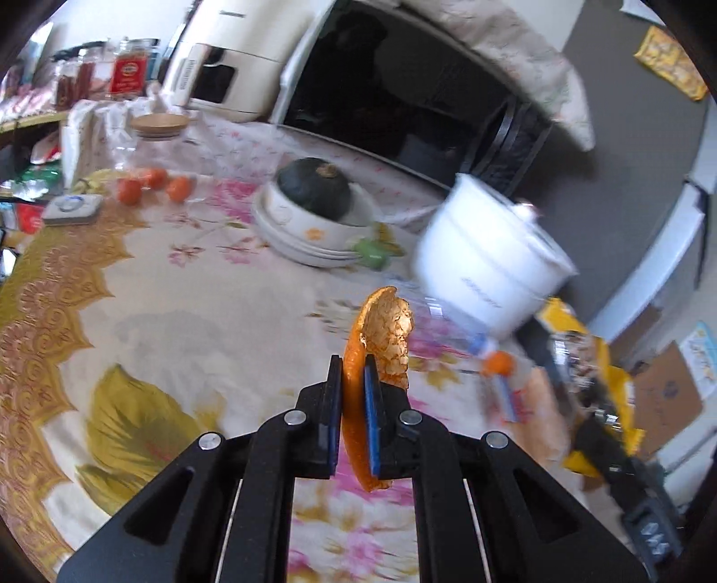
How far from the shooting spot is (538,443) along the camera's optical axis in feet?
0.784

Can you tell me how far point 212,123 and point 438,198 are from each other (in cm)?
46.4

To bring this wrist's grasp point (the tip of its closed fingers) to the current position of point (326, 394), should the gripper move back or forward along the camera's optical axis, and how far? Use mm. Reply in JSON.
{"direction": "back", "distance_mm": 42}

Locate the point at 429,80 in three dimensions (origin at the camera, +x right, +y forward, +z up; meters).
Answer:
(0.121, 0.325, 0.343)

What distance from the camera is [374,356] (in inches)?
4.52

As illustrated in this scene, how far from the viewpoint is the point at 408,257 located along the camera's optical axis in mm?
481

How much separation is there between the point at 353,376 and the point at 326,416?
29 mm

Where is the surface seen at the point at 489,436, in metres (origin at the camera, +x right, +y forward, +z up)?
(0.040, 0.067, -0.041)

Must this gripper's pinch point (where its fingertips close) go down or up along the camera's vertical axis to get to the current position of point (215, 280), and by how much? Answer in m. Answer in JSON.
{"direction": "up", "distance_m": 0.052}

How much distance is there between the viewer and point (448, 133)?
39.8 cm

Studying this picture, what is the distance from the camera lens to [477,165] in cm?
43.7

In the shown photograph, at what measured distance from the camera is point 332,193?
31.4cm

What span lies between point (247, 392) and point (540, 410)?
0.333 metres

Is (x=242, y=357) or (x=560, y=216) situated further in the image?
(x=560, y=216)

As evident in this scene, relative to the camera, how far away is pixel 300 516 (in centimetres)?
15.0

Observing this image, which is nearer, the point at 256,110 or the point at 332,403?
the point at 332,403

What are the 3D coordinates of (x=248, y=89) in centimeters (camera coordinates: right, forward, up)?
(-19.0, 37.1, 37.8)

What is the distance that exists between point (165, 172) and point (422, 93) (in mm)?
425

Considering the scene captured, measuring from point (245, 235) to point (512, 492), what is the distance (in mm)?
367

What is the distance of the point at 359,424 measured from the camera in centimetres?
9.9

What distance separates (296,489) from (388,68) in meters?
0.518

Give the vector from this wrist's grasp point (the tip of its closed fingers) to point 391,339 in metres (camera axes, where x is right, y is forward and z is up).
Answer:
(0.019, 0.001, 0.014)

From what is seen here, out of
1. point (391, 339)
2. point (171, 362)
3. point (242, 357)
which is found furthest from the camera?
point (242, 357)

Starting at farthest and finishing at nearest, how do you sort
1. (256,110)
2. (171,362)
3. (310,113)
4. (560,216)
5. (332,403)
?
(560,216) > (256,110) > (310,113) > (171,362) > (332,403)

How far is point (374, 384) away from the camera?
9.4cm

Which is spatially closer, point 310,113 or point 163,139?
point 163,139

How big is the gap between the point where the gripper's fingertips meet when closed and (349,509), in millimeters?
133
